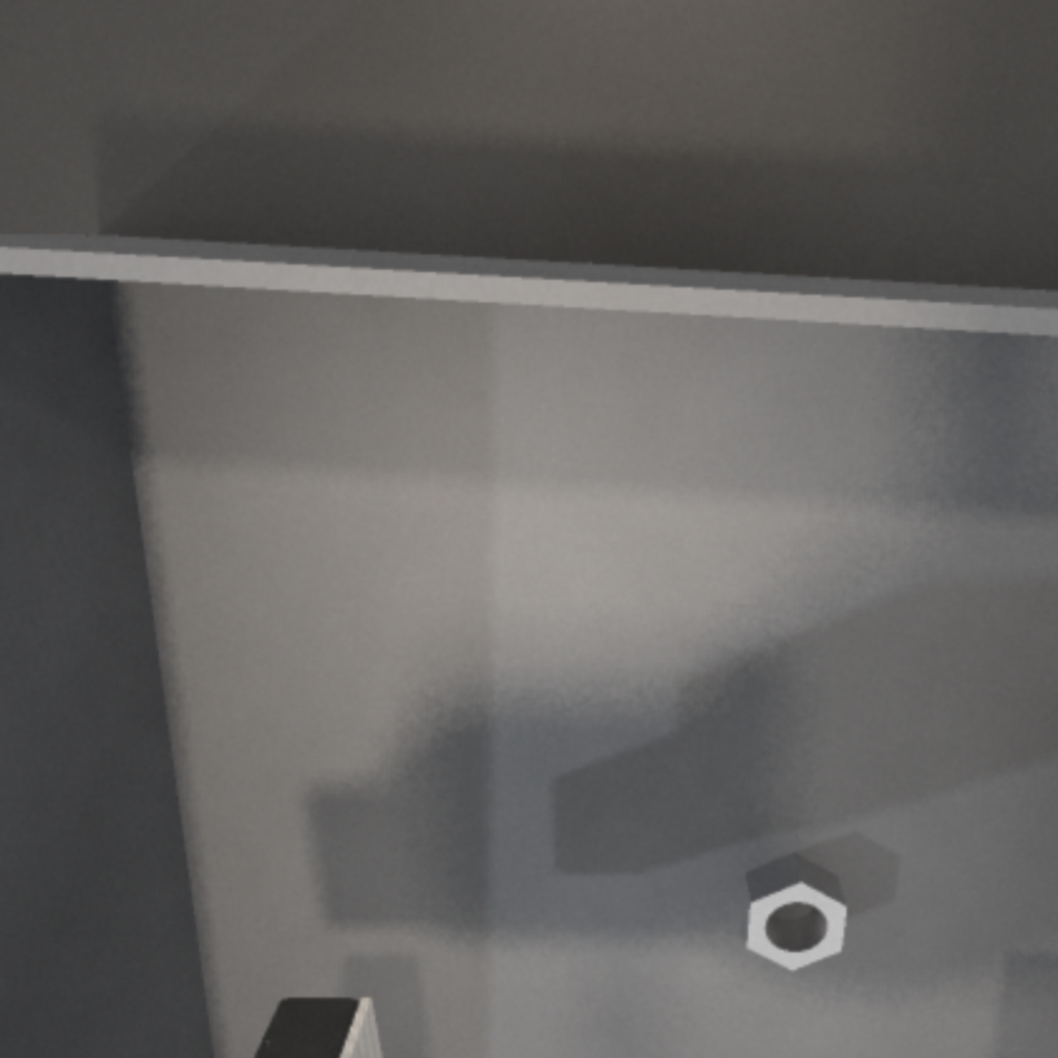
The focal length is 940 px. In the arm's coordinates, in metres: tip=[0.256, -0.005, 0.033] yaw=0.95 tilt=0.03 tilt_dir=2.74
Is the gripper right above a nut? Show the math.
Nut: at (799, 930)
Going straight down, the gripper lands at: (717, 899)
Offset right in the picture ~ 0.014 m
Offset up in the picture ~ -0.004 m
Picture right, in the arm's axes = (cos(yaw), sin(yaw)) = (cos(0.95), sin(0.95)) = (0.582, 0.813)
Picture up, in the arm's axes = (-sin(yaw), cos(yaw)) = (-0.813, 0.582)
Move = offset right * picture right + offset up * picture up = 0.014 * (0.582, 0.813) + (-0.004) * (-0.813, 0.582) = (0.011, 0.009) m
Target = tip + move = (0.256, -0.005) + (0.011, 0.009) = (0.267, 0.004) m
Distance to move = sqrt(0.011**2 + 0.009**2) = 0.014 m
Lined up (within 0.02 m)? 0.014 < 0.02, so yes
